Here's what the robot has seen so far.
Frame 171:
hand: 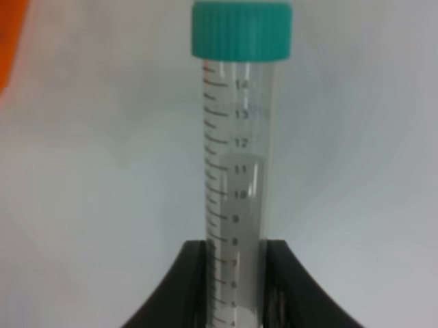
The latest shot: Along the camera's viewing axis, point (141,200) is 318 mm out.
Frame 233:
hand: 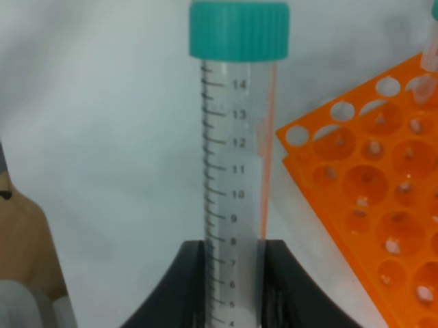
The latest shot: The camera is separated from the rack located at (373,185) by 279 mm.
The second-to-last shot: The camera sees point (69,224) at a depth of 317 mm.
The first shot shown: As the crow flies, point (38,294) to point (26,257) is 30 mm.
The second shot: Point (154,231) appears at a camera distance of 349 mm.
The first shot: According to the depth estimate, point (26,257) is 318 mm from the camera.
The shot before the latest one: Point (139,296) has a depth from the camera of 323 mm.
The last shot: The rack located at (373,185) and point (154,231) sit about 177 mm from each other.
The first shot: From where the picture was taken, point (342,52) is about 315 mm away.
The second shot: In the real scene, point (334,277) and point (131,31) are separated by 290 mm, point to point.
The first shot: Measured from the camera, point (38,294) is 320 mm away.
